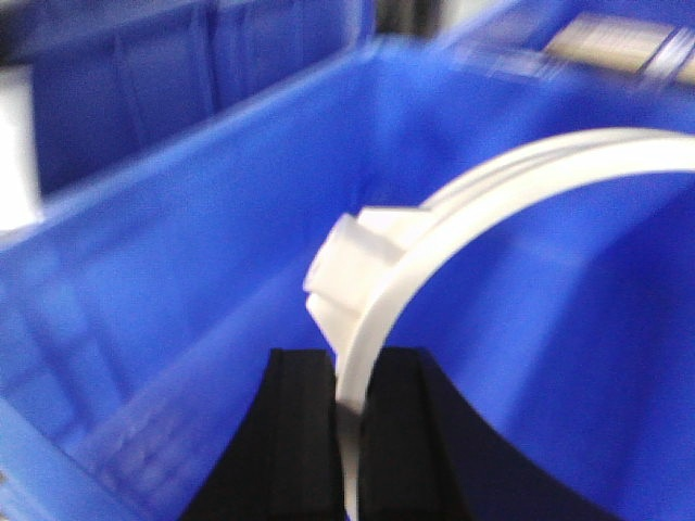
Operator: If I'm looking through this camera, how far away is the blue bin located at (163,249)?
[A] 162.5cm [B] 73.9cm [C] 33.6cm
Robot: C
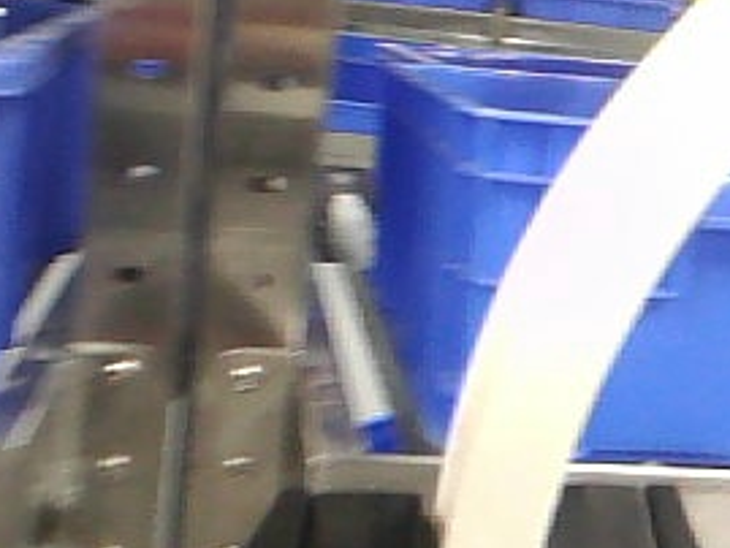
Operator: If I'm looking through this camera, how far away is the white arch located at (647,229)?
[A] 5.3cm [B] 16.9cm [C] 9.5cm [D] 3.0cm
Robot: C
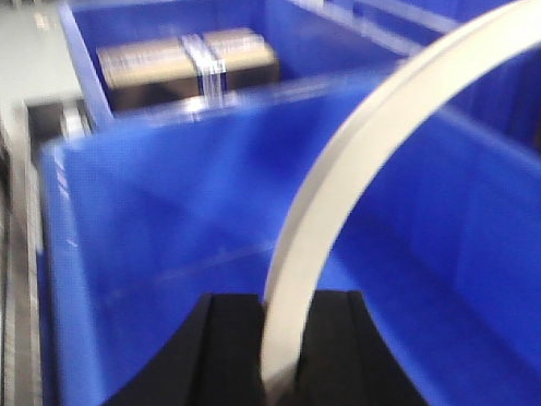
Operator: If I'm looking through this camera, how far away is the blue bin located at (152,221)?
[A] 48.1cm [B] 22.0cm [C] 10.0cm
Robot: A
